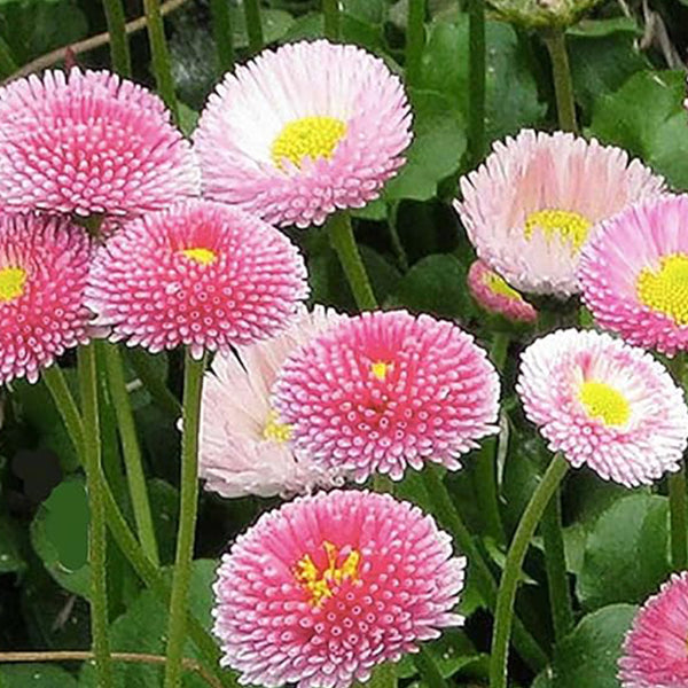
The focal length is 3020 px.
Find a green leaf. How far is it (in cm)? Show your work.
Location: (626, 552)
Endpoints: (595, 608), (656, 495)
Span in pixels = √((656 - 595)² + (608 - 495)²) = 128 px
True span ≈ 2.7 cm
Distance from the camera = focal length × true span / span in pixels = 3020 × 2.7 / 128 = 63.7 cm
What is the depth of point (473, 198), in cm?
58.6
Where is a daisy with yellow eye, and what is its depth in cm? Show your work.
Location: (304, 132)
Endpoints: (201, 166), (405, 100)
Span in pixels = √((405 - 201)² + (166 - 100)²) = 214 px
True span ≈ 4.0 cm
Distance from the camera = focal length × true span / span in pixels = 3020 × 4.0 / 214 = 56.4 cm
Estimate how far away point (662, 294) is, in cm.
53.5
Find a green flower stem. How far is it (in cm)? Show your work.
Location: (131, 453)
Endpoints: (108, 343), (156, 565)
Span in pixels = √((156 - 108)² + (565 - 343)²) = 227 px
True span ≈ 4.7 cm
Distance from the camera = focal length × true span / span in pixels = 3020 × 4.7 / 227 = 62.5 cm
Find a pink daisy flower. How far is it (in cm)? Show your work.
Location: (388, 393)
Endpoints: (273, 403), (498, 387)
Span in pixels = √((498 - 273)² + (403 - 387)²) = 226 px
True span ≈ 3.6 cm
Distance from the camera = focal length × true span / span in pixels = 3020 × 3.6 / 226 = 48.1 cm
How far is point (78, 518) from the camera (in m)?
0.65
